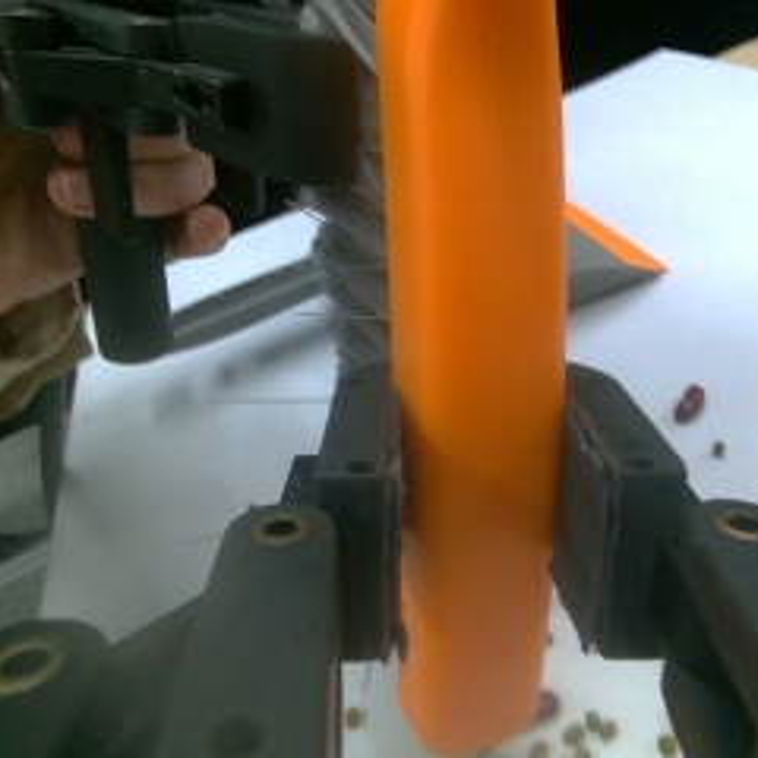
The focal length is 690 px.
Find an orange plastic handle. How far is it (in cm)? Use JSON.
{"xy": [472, 86], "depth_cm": 7.6}
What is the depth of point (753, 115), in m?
0.420
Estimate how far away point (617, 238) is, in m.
0.354
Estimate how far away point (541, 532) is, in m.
0.091
